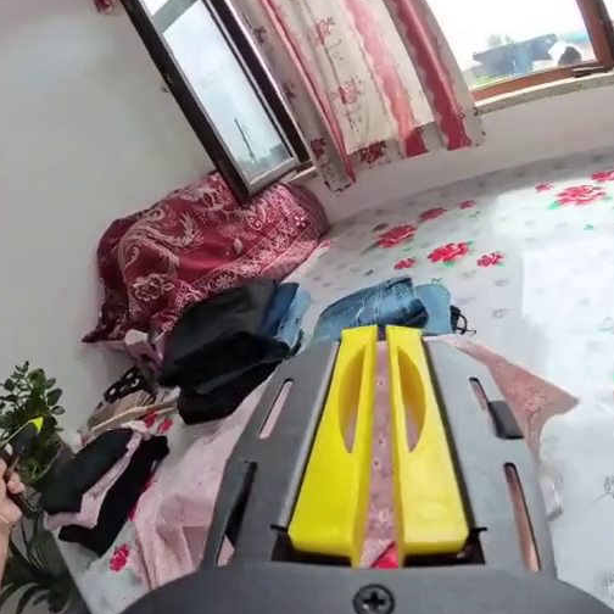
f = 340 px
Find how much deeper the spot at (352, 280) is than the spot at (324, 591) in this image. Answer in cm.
About 102.7 centimetres.

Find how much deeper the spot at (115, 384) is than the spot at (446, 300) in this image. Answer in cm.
About 67.4 centimetres.

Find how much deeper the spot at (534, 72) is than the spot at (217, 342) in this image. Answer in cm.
About 31.0 centimetres.

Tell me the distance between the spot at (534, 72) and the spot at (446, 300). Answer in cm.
~121.6 centimetres

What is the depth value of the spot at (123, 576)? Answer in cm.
Depth: 49.4 centimetres.

